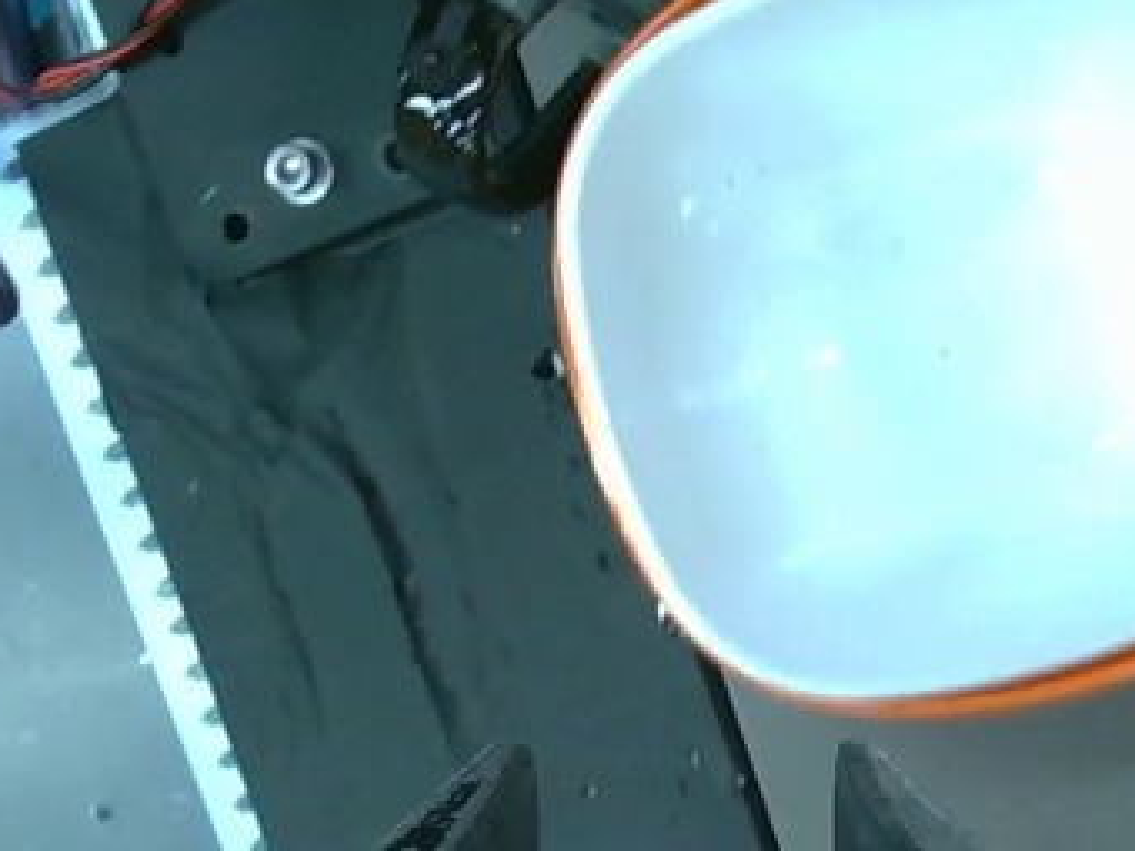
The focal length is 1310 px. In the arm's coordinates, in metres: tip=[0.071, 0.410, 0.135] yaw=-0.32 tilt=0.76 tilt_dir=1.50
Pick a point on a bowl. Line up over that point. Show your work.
Bowl: pixel (973, 285)
Spot straight below the gripper: (757, 692)
Error right in the image ≈ 0.027 m
Error up in the image ≈ 0.061 m
Image right, in the arm's axes = (cos(yaw), sin(yaw)) = (cos(-0.32), sin(-0.32)) = (0.949, -0.315)
Image up, in the arm's axes = (-sin(yaw), cos(yaw)) = (0.315, 0.949)
Move = error right · image right + error up · image up = 0.027 · (0.949, -0.315) + 0.061 · (0.315, 0.949) = (0.045, 0.049) m
Target = tip + move = (0.071, 0.410) + (0.045, 0.049) = (0.116, 0.459) m
Length of the move = √(0.045² + 0.049²) = 0.067 m
Already lined up (within 0.02 m)? 0.067 ≥ 0.02, so no
